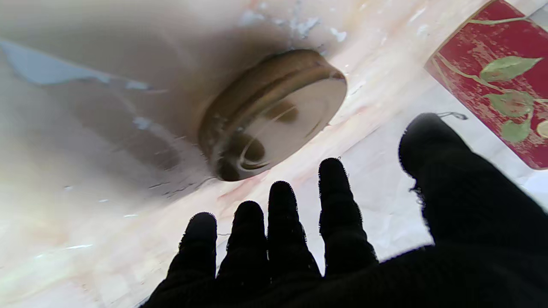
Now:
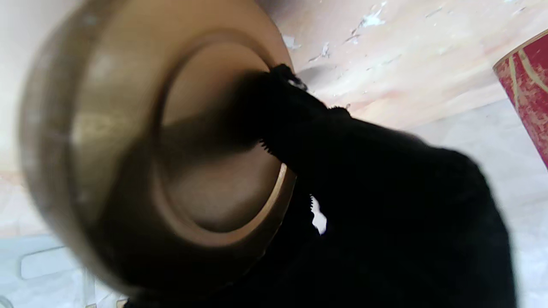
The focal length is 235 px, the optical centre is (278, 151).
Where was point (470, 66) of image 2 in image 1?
[409, 72]
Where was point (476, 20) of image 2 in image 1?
[404, 49]
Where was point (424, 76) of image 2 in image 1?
[380, 89]
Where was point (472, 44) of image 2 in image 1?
[406, 61]
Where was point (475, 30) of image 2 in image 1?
[405, 54]
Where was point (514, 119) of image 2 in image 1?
[453, 93]
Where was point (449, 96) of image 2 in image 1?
[400, 94]
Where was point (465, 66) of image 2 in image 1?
[405, 73]
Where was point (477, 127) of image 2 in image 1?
[428, 108]
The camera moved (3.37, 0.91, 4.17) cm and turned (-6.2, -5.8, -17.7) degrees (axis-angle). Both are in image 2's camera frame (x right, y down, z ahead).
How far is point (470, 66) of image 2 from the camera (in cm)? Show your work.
In image 1: (409, 72)
Lens distortion: small
Corrected for the turn = (409, 72) rotated by (6.2, 5.8, 17.7) degrees = (472, 89)
Shift in y = 89 − 66 = 23 px
Pixels from centre = 89 − 151 = -62 px
Depth = (focal length × move down − pixels from centre × move ahead) / shift = (235 × 0.91 − (-62) × 4.17) / 23 = (213.85 − (-258.54)) / 23 = 472.39 / 23 = 20.5 cm
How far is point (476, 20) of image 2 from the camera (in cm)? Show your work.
In image 1: (404, 49)
Lens distortion: small
Corrected for the turn = (404, 49) rotated by (6.2, 5.8, 17.7) degrees = (476, 62)
Shift in y = 62 − 20 = 42 px
Pixels from centre = 62 − 151 = -89 px
Depth = (focal length × move down − pixels from centre × move ahead) / shift = (235 × 0.91 − (-89) × 4.17) / 42 = (213.85 − (-371.13)) / 42 = 584.98 / 42 = 13.9 cm
